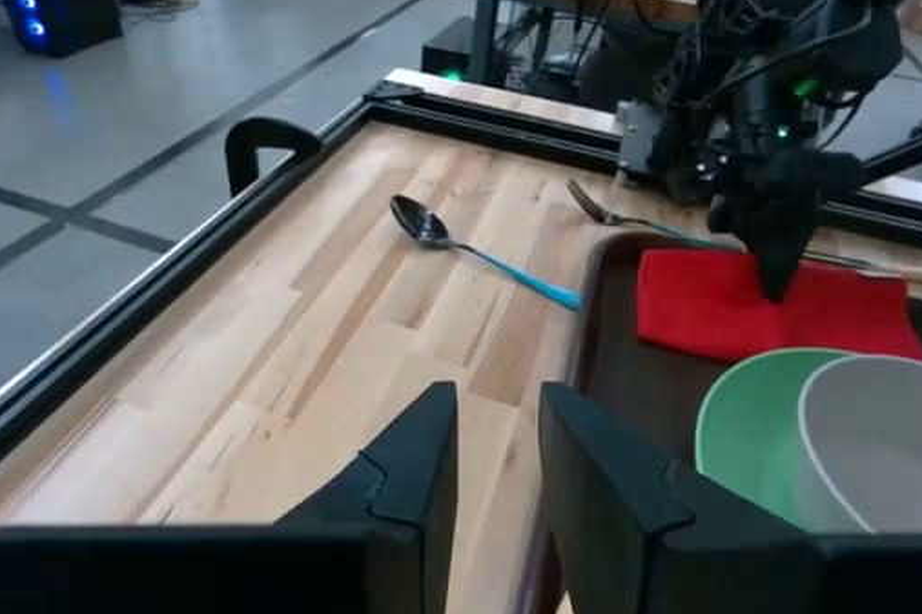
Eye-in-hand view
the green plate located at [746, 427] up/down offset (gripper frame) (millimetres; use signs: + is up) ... -150
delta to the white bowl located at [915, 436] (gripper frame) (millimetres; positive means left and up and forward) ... [-287, -149, 231]
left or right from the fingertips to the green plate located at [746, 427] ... right
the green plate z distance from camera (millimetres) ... 389
